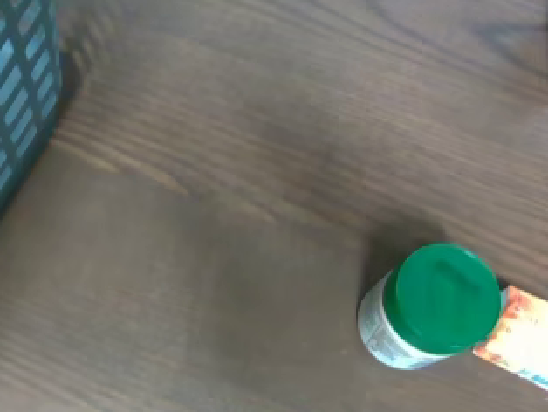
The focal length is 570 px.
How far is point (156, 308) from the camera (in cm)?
41.7
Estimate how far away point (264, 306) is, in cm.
42.1
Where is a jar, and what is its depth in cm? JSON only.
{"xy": [430, 309], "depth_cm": 33.9}
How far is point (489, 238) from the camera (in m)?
0.447
